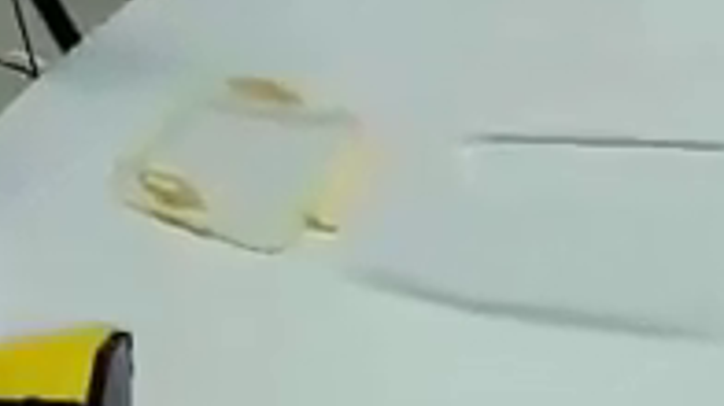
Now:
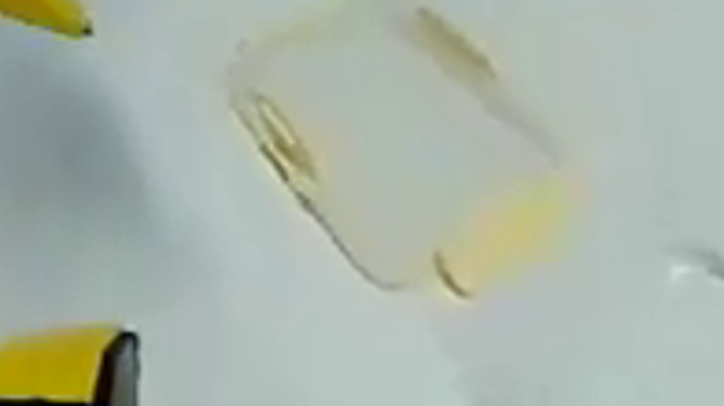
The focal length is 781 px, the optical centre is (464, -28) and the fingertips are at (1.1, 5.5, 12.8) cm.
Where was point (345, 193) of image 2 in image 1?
[226, 210]
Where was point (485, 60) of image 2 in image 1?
[290, 94]
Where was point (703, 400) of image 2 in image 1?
[525, 213]
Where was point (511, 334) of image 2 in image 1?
[374, 234]
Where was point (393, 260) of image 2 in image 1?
[275, 232]
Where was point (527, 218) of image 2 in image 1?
[357, 166]
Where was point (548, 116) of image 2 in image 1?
[347, 105]
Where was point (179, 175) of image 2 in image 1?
[101, 259]
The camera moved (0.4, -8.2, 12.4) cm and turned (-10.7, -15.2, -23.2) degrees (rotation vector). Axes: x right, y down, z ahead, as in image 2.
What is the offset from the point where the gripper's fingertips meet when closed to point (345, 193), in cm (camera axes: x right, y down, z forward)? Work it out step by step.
In image 1: (226, 210)
Lens distortion: significant, but it mostly cancels in the depth
Without the rotation = (226, 210) rotated by (10.7, 15.2, 23.2) degrees = (399, -11)
Shift in y = -11 - 193 = -204 px
Pixels from centre = -11 - (-28) = 17 px
Depth = (focal length × move down - pixels from centre × move ahead) / shift = (781 × (-8.2) - 17 × 12.4) / (-204) = (-6404.2 - 210.8) / (-204) = -6615 / (-204) = 32.4 cm
Right of the camera ≈ -5.1 cm
Down from the camera ≈ 9.5 cm
Offset = (right, down, depth) - fingertips = (-5.1, 9.5, 32.4) - (1.1, 5.5, 12.8) = (-6.2, 4.0, 19.6) cm
Between the fingers? no
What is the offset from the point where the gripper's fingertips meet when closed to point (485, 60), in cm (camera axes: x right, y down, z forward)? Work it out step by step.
In image 1: (290, 94)
Lens distortion: small
Without the rotation = (290, 94) rotated by (10.7, 15.2, 23.2) degrees = (492, -86)
Shift in y = -86 - 60 = -146 px
Pixels from centre = -86 - (-28) = -58 px
Depth = (focal length × move down - pixels from centre × move ahead) / shift = (781 × (-8.2) - (-58) × 12.4) / (-146) = (-6404.2 - (-719.2)) / (-146) = -5685 / (-146) = 38.9 cm
Right of the camera = (x - centre x) × depth / focal length = (485 - 464) × 38.9 / 781 = 1.0 cm
Down from the camera = (y - centre y) × depth / focal length = (60 - (-28)) × 38.9 / 781 = 4.4 cm
Offset = (right, down, depth) - fingertips = (1.0, 4.4, 38.9) - (1.1, 5.5, 12.8) = (-0.1, -1.1, 26.1) cm
Between the fingers? no
